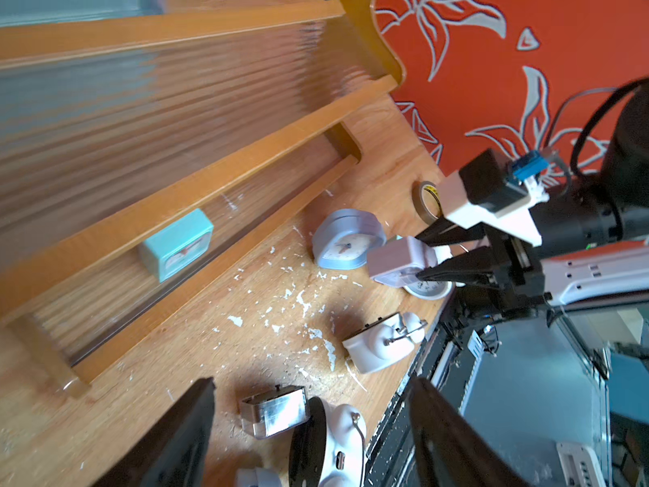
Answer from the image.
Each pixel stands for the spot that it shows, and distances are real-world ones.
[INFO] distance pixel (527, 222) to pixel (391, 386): 29.1cm.
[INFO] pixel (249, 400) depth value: 27.9cm.
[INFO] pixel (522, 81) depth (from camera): 61.7cm.
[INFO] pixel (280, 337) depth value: 34.6cm.
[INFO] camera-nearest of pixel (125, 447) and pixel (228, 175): Pixel (228, 175).
